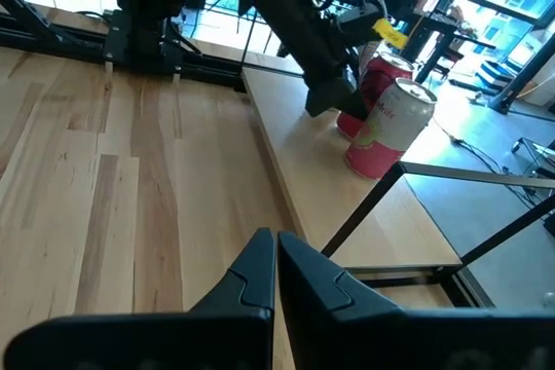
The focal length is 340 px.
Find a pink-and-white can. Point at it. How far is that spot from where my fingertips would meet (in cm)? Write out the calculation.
Where the fingertips would meet: pixel (284, 243), depth ≈ 10.9 cm
Pink-and-white can: pixel (403, 111), depth ≈ 37.3 cm
Forward = object depth - fingertip depth = 37.3 - 10.9 = 26.4 cm
Right of the fingertips ≈ 16.0 cm
Down from the fingertips ≈ -10.2 cm
Straight-line distance = √(forward² + right² + down²) = √(26.4² + 16.0² + (-10.2)²) = 32.5 cm
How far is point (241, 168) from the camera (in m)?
0.46
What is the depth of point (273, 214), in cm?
41.4
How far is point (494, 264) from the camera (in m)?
1.84
